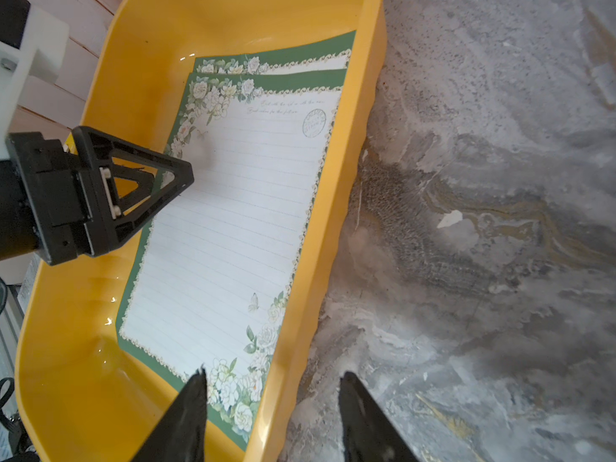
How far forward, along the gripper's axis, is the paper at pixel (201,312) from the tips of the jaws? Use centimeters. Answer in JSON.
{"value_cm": 11.2}
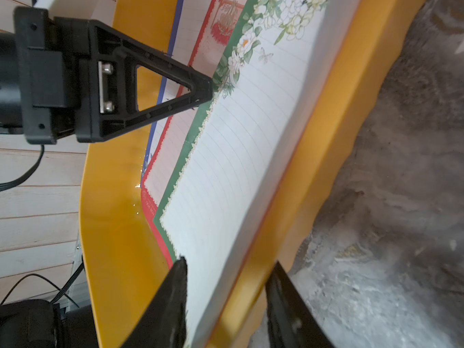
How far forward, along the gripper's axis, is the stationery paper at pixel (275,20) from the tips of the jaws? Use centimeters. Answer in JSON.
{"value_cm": 9.8}
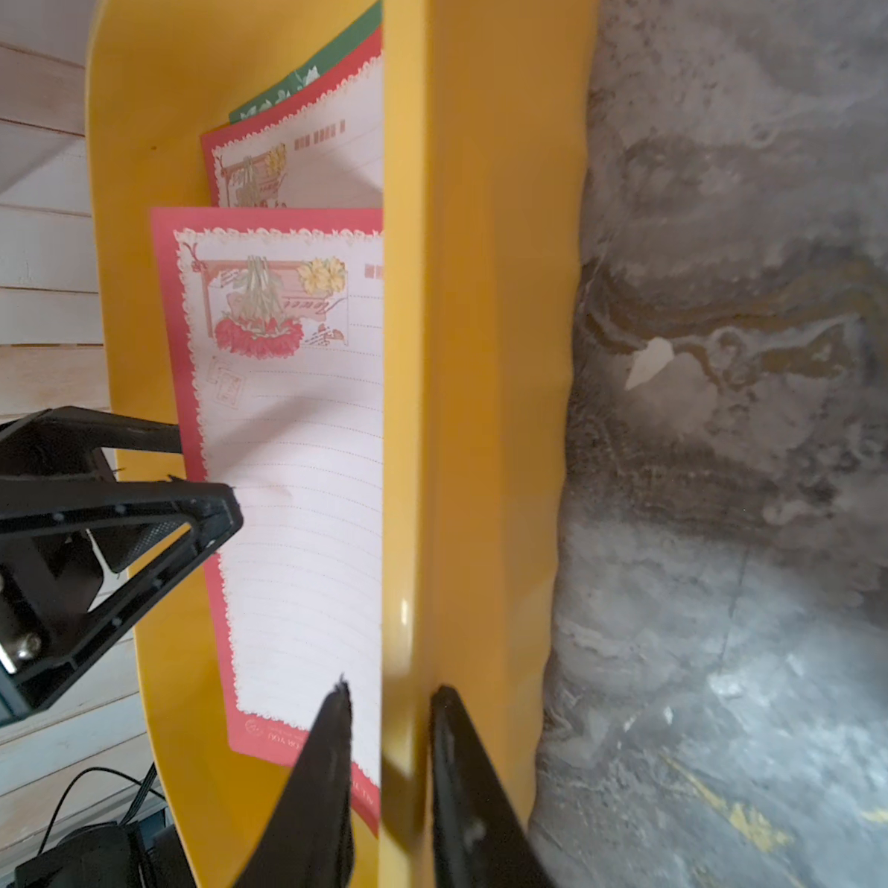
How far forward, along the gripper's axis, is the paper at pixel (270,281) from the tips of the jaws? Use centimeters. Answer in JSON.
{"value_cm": 9.4}
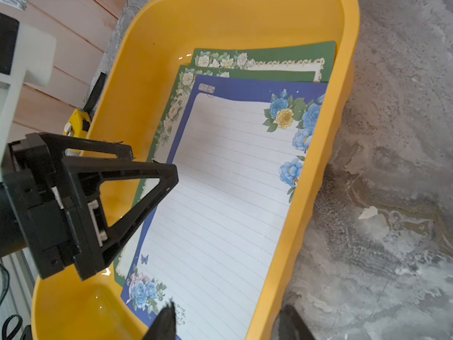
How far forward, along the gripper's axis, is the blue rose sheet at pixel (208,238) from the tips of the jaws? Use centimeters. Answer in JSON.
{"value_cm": 13.6}
